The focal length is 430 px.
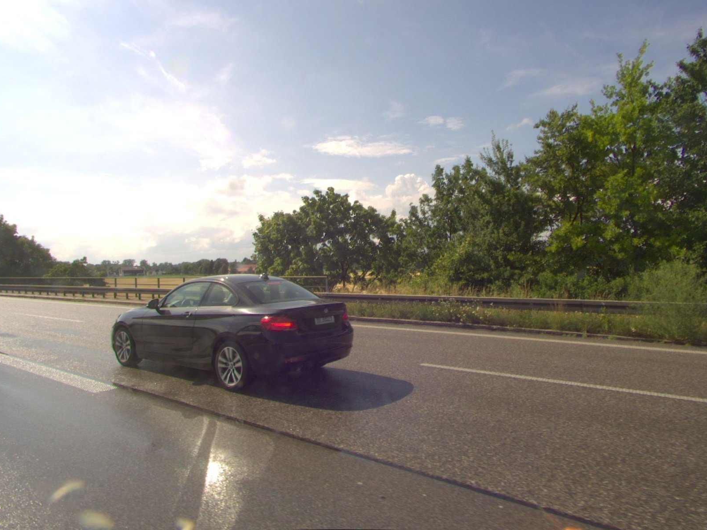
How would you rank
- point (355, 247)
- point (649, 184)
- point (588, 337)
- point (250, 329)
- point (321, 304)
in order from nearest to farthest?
point (250, 329)
point (321, 304)
point (588, 337)
point (649, 184)
point (355, 247)

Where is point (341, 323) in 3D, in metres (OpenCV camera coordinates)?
(-0.16, 0.74, 5.65)

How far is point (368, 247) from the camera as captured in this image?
24.9 m

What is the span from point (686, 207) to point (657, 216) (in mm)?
747

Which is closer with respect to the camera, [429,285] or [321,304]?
[321,304]

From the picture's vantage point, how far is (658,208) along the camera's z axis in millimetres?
15123

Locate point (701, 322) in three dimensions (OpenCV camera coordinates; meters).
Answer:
(7.10, 1.14, 9.04)

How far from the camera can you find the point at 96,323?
42.3 ft

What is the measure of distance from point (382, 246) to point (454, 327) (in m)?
14.9

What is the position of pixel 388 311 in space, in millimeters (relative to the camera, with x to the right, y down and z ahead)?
(1107, 1389, 13624)

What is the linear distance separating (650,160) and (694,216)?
4.05 meters

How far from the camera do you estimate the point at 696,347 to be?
8801 mm

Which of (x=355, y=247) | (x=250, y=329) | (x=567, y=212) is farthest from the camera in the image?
(x=355, y=247)

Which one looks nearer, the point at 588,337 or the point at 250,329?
the point at 250,329

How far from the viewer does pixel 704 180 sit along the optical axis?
495 inches

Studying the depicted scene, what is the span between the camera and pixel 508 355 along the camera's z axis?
7.71 meters

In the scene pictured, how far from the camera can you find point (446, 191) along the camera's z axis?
21337 mm

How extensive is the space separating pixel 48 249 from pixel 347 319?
6286 centimetres

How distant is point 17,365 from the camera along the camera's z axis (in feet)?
22.5

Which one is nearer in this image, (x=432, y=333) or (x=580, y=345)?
(x=580, y=345)

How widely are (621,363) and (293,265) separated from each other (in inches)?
752

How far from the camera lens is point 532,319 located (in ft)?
37.1

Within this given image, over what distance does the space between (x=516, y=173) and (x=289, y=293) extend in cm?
1236
